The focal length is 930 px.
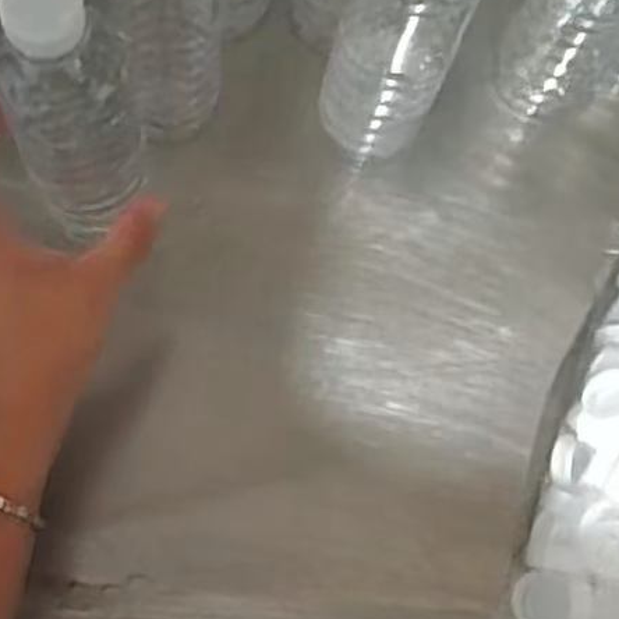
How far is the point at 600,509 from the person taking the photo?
0.472 meters

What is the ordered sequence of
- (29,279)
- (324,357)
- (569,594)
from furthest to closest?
(324,357) → (569,594) → (29,279)

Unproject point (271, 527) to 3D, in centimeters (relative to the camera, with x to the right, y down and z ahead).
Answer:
(-2.1, 11.7, 49.6)

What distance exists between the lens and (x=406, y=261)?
0.550m

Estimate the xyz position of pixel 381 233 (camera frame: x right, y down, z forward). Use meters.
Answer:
(0.041, -0.045, 0.552)

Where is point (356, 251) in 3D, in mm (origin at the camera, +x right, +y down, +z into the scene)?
(27, -34, 557)

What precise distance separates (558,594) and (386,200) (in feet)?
0.766

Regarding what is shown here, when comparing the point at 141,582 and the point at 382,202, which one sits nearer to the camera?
the point at 141,582

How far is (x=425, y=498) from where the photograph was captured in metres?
0.502

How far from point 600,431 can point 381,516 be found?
0.399 ft

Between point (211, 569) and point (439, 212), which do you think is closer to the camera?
point (211, 569)

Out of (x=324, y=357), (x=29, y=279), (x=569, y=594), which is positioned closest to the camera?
(x=29, y=279)

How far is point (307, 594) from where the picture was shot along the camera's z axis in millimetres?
486

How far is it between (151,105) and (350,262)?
5.94 inches

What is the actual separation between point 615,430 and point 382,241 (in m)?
0.163

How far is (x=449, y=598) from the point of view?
1.603ft

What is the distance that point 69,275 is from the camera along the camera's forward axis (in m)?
0.402

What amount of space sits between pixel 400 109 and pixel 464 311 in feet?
0.401

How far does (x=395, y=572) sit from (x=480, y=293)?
0.168 meters

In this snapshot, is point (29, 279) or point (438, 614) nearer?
point (29, 279)

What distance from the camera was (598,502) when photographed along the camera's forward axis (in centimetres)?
47.5

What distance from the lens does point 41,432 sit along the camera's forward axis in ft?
1.353

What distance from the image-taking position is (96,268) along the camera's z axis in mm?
411
